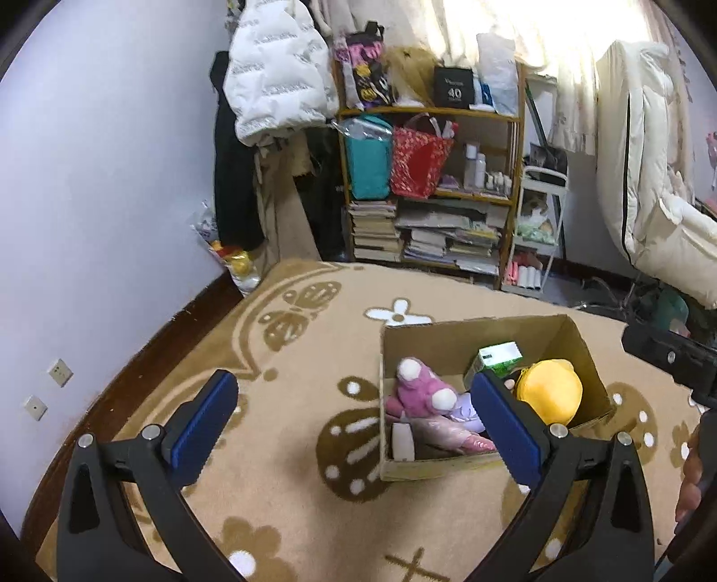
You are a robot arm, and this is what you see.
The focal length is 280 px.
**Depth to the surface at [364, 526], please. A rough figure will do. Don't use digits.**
twenty-one centimetres

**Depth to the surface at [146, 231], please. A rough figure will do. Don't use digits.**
eighty-four centimetres

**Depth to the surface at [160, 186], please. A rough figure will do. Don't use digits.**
eighty-four centimetres

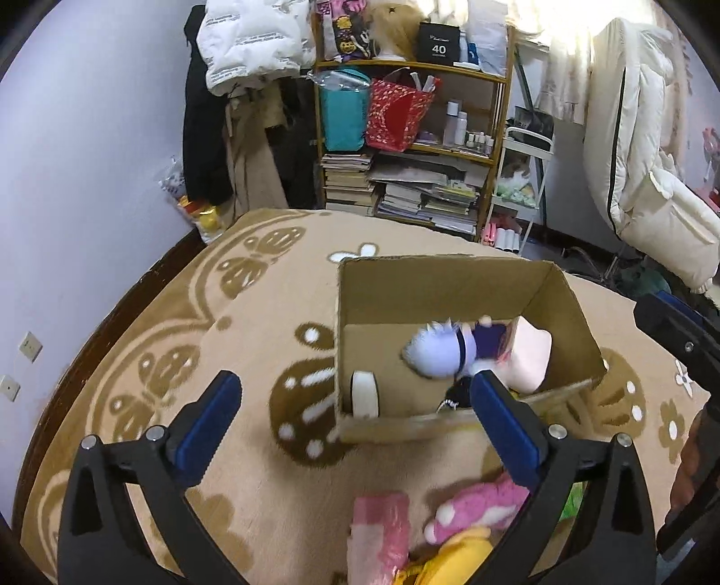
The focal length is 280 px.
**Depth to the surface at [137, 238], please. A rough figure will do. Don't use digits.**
eighty-six centimetres

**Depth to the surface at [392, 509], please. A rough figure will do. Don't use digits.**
eighteen centimetres

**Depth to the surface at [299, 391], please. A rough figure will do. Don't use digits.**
twenty-eight centimetres

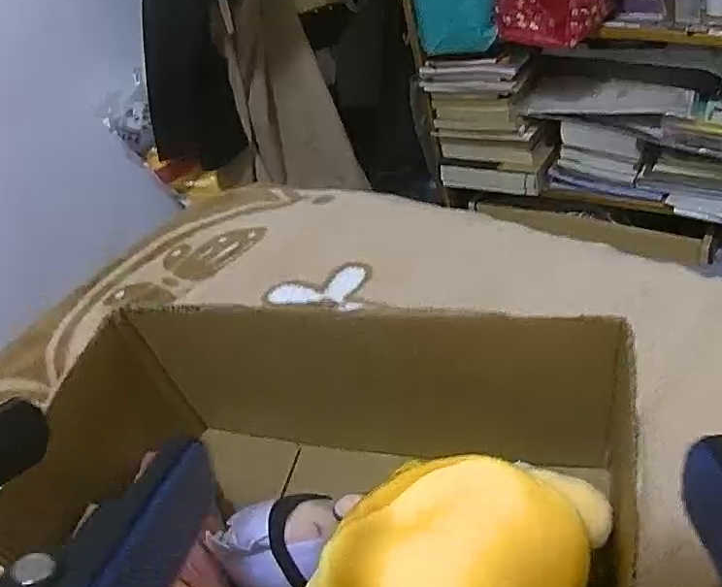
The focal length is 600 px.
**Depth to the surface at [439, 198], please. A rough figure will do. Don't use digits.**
one hundred twenty-six centimetres

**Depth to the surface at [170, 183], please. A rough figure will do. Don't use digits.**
one hundred twenty-five centimetres

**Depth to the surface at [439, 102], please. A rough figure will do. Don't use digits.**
one hundred eight centimetres

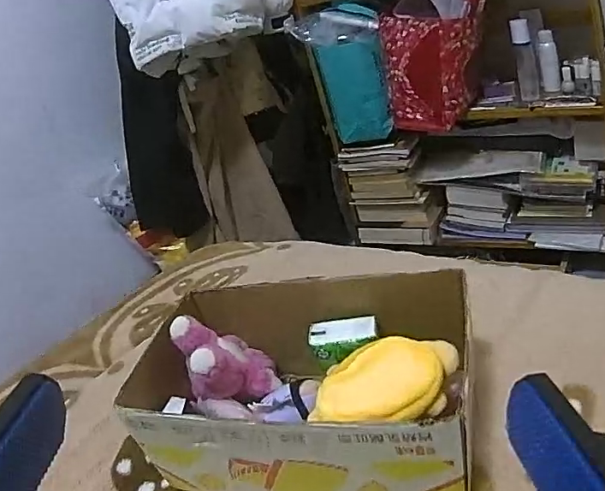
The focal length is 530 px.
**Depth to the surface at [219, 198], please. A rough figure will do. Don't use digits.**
one hundred forty-one centimetres

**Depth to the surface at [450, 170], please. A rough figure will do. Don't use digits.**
one hundred twenty-two centimetres

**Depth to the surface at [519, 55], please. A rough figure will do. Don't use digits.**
one hundred four centimetres

